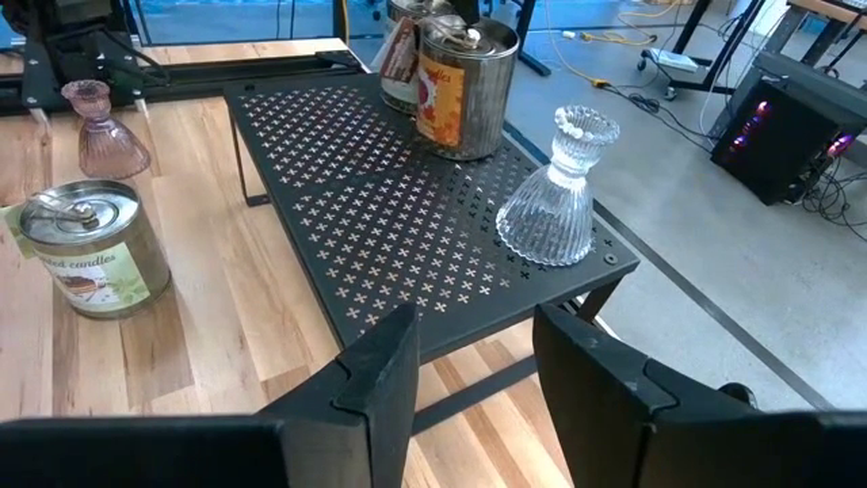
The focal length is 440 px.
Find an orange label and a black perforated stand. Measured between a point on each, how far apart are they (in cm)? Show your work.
Orange label: at (440, 79), depth ≈ 32.4 cm
Black perforated stand: at (386, 209), depth ≈ 30.8 cm
Offset across the image ≈ 10.5 cm
Depth offset = 32.4 − 30.8 = 1.6 cm
Distance = √(offset across the image² + depth offset²) = √(10.5² + 1.6²) = 10.6 cm
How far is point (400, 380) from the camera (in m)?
0.078
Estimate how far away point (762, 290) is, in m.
1.769
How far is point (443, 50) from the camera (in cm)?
31.2
